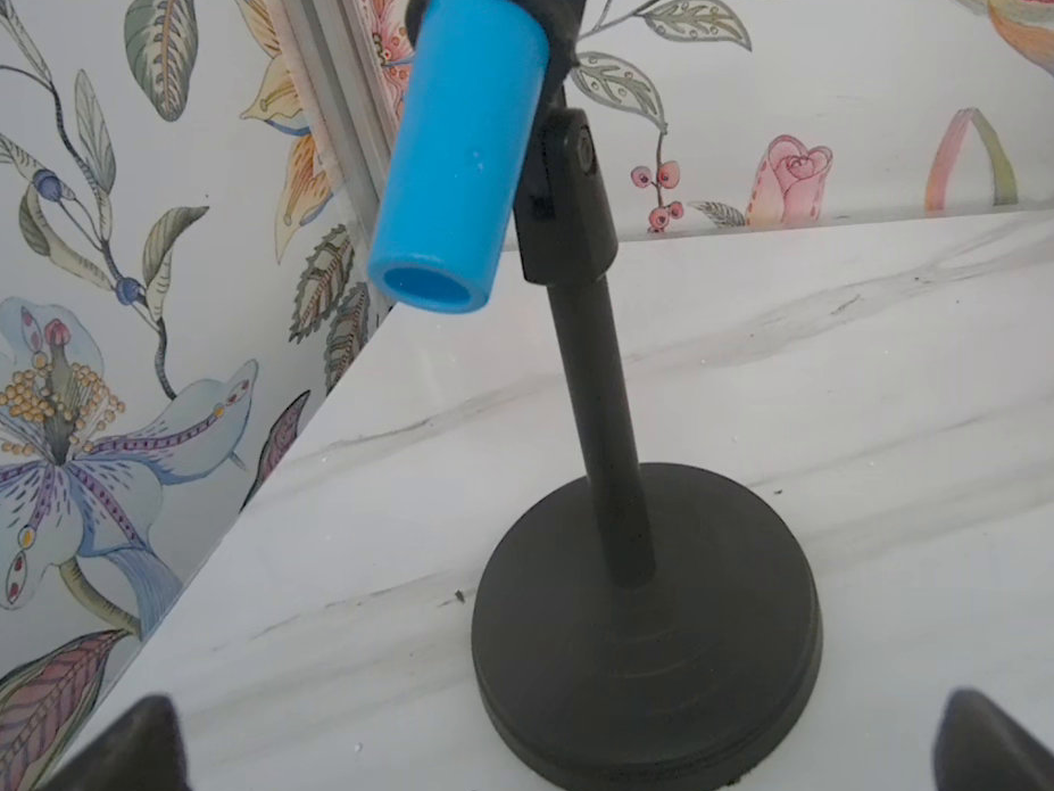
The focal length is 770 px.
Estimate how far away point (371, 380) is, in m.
0.42
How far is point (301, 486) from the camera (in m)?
0.36
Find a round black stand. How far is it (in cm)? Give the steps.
Pixel: (645, 690)
Edges: (476, 672), (815, 598)
Apparent size = sqrt((815 - 476)^2 + (672 - 598)^2) = 347 px
True size ≈ 10.9 cm
Depth = focal length * true size / apparent size = 770 * 10.9 / 347 = 24.2 cm
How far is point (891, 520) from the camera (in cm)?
27.1
